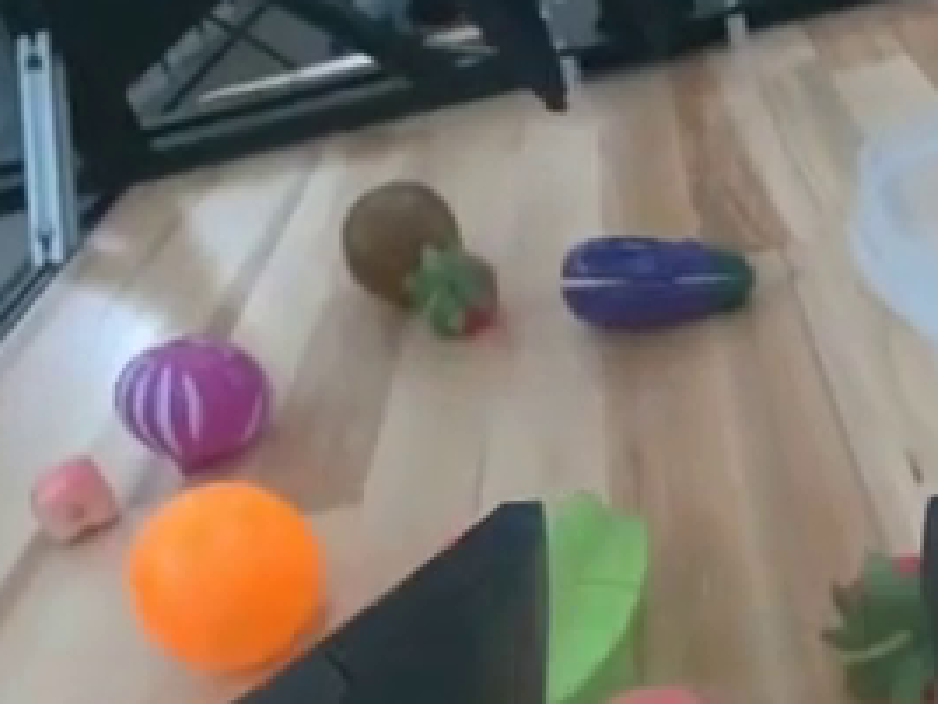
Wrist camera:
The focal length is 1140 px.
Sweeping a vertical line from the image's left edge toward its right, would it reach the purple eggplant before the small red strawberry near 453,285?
no
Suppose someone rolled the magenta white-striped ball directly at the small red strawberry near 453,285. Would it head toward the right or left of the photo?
right
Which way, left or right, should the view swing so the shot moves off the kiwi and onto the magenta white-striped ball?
left
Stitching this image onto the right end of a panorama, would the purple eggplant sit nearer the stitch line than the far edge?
no
